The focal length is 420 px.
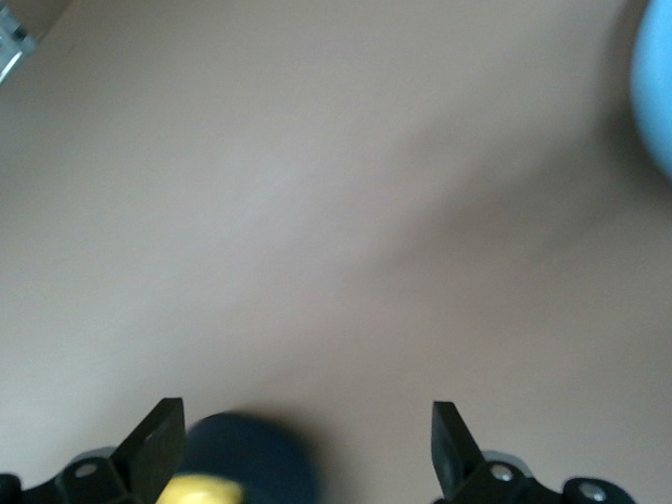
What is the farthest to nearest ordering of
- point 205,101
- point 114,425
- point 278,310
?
point 114,425 → point 278,310 → point 205,101

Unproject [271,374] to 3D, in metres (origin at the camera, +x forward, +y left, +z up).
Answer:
(0.384, 0.059, -0.112)

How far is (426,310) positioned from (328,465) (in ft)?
0.607

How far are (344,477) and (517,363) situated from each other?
0.196 meters

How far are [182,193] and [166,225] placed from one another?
0.108 ft

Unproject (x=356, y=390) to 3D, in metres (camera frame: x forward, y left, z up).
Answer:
(0.372, -0.018, -0.123)

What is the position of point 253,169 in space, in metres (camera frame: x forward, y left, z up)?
(0.340, 0.067, 0.066)

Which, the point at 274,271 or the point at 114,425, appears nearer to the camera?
the point at 274,271

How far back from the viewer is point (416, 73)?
0.300 metres

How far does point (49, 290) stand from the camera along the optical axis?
0.402 m

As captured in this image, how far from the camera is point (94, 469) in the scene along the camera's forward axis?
0.346ft

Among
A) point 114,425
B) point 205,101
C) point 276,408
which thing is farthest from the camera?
point 114,425

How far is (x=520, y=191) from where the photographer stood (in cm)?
30.6

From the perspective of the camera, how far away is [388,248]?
1.101 feet

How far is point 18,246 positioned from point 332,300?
0.995ft

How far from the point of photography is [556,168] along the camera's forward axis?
0.978 ft

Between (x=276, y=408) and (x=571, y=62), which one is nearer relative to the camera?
(x=571, y=62)

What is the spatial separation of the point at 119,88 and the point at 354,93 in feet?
0.633

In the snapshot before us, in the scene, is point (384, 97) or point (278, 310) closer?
point (384, 97)

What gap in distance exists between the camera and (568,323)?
1.061ft

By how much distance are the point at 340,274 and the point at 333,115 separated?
125 millimetres

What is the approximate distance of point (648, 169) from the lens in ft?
0.942

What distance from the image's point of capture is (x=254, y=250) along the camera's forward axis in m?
0.357
